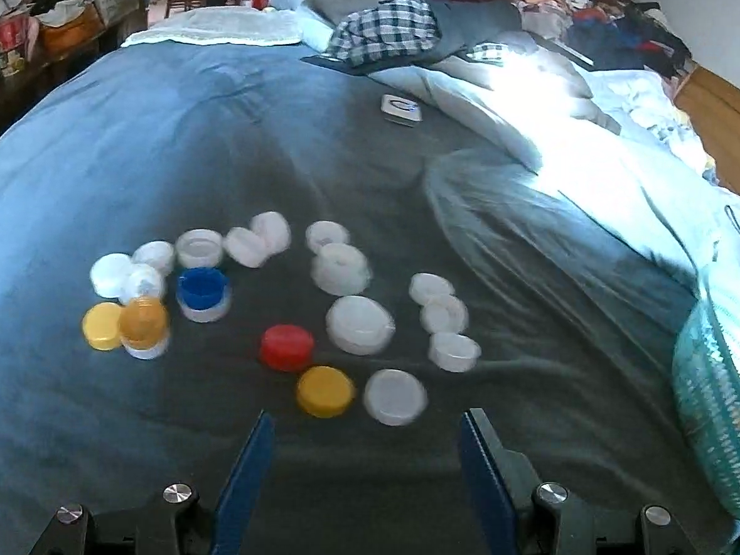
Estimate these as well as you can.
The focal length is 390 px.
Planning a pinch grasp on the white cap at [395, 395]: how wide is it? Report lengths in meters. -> 0.035
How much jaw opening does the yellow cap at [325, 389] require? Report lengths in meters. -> 0.031
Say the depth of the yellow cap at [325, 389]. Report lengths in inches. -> 8.1
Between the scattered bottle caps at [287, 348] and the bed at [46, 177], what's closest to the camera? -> scattered bottle caps
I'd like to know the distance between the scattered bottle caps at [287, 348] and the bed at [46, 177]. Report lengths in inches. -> 12.5
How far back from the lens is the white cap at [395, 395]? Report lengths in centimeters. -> 21.3
